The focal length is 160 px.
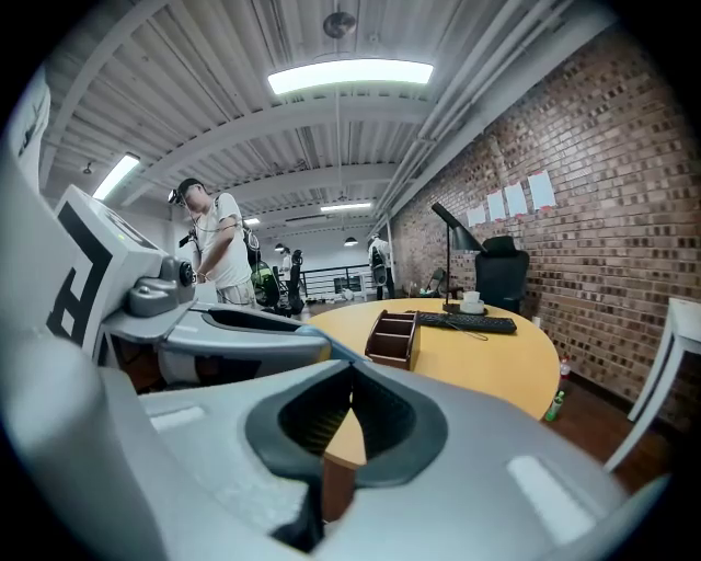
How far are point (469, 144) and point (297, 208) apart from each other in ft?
14.33

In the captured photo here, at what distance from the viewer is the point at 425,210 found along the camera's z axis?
2.98 metres

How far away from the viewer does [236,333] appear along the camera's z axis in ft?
0.26

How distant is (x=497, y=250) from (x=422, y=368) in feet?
4.69

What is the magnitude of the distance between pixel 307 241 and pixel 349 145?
3058 millimetres

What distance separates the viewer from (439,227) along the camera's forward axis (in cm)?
259.5

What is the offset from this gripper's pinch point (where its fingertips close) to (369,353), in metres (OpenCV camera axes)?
(0.046, 0.116, 0.250)

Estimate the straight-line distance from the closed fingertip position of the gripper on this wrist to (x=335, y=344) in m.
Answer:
0.01

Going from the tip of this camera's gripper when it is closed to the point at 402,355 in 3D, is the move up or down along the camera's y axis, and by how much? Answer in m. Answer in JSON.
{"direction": "down", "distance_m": 0.123}

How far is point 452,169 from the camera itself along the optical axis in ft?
6.36

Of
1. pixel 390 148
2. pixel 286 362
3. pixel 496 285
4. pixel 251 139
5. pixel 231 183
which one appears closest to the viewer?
pixel 286 362

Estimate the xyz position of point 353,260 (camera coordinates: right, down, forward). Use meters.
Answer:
(0.023, -0.560, 4.856)

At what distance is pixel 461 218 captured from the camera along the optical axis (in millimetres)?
2011

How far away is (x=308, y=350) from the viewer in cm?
9.7

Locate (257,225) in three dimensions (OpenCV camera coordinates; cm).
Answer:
(-297.1, -169.9, 465.9)

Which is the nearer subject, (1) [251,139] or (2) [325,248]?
(1) [251,139]

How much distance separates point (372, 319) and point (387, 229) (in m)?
4.41

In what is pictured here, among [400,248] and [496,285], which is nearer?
[496,285]

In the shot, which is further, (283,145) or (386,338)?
(283,145)

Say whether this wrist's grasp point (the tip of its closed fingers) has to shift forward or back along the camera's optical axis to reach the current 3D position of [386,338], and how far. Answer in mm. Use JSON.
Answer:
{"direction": "forward", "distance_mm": 265}

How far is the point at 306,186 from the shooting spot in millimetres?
2961

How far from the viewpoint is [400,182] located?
304.1 cm

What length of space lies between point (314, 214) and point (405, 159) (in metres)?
3.04

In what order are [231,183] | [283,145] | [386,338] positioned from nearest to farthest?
[386,338] → [283,145] → [231,183]

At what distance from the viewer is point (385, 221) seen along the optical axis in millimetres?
4732

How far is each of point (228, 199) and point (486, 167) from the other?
8.301ft

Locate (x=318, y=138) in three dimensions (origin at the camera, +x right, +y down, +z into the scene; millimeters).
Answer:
(-536, -2202, 2106)
